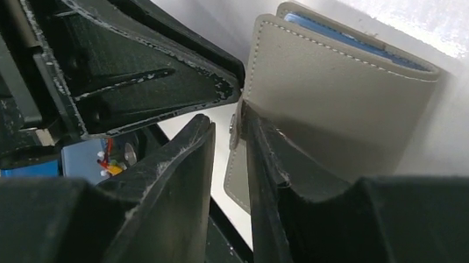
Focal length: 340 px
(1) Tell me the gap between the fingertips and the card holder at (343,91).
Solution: 5.0cm.
